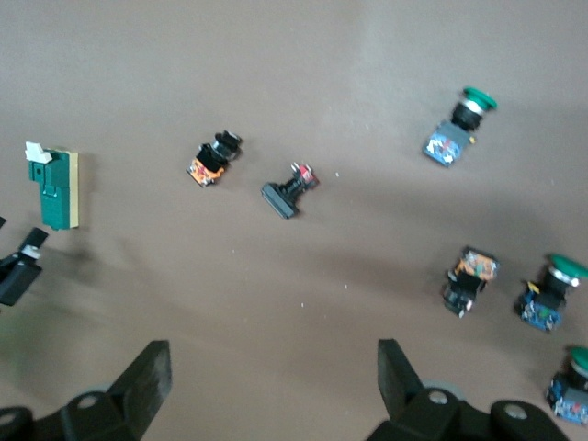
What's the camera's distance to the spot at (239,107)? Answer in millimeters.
roughly 456 mm
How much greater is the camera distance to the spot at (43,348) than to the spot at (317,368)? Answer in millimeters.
roughly 166 mm
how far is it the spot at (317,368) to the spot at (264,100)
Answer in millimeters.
roughly 371 mm
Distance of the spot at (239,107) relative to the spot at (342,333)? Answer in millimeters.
roughly 329 mm
